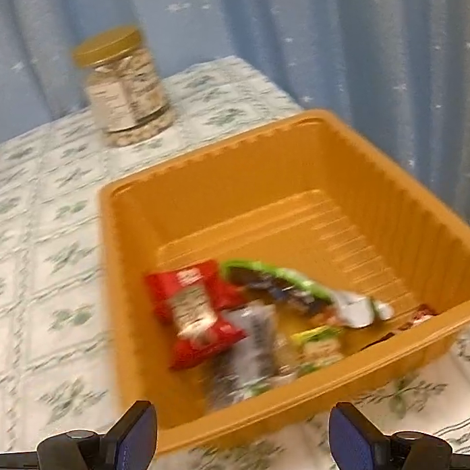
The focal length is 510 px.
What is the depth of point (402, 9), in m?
0.800
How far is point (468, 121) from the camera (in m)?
1.149
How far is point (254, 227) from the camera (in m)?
0.430
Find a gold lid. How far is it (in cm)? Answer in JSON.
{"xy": [109, 46], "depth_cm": 54.2}
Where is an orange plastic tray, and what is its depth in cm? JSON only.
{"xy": [311, 125], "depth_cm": 42.0}
